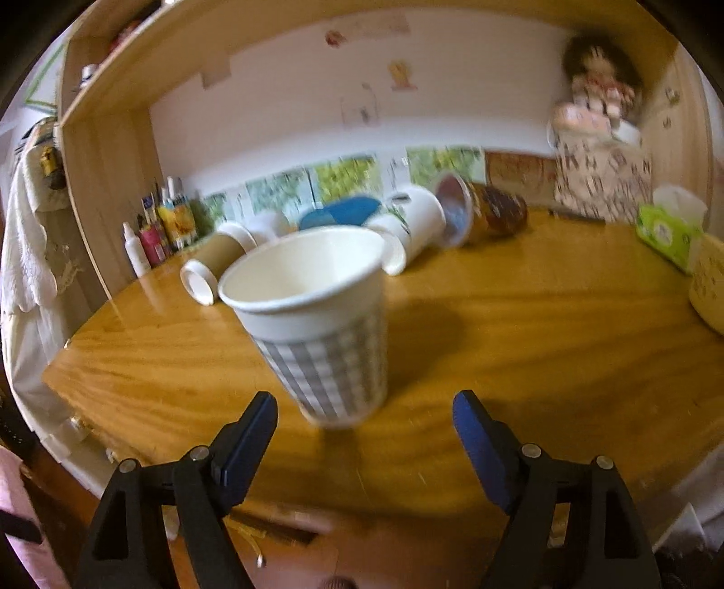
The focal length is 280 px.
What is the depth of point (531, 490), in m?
0.054
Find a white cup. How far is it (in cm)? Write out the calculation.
Position in the image: (338, 375)
Edges: (245, 329), (385, 325)
Size in pixels = sqrt((385 - 245)**2 + (329 - 325)**2) = 140 px
Actual size ~ 5.5 cm
Depth = focal length * actual size / size in pixels = 280 * 5.5 / 140 = 11.0 cm
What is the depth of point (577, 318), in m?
0.170
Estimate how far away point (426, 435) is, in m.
0.126
